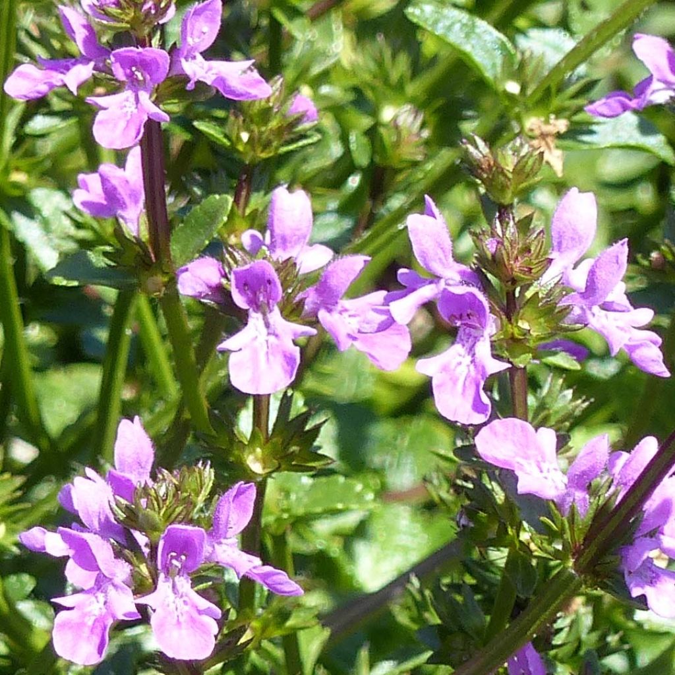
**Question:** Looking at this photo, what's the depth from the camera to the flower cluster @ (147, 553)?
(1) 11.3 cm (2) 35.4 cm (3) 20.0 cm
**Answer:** (3)

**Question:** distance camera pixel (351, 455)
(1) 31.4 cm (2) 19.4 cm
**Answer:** (1)

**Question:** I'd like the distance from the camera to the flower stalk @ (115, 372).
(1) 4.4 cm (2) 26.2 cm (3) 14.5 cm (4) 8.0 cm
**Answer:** (2)

